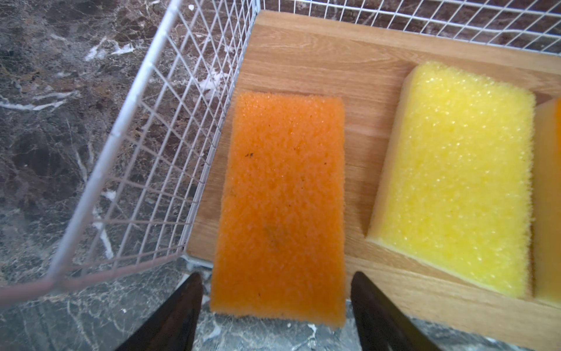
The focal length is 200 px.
(1) Which way does the yellow sponge at [455, 176] slide in the picture if it's pulled away from the orange sponge at [282, 197], right or left?
Solution: right
(2) If someone looks at this photo as it is, which side, left or right, should they search for the yellow sponge at [455, 176]?
Solution: right
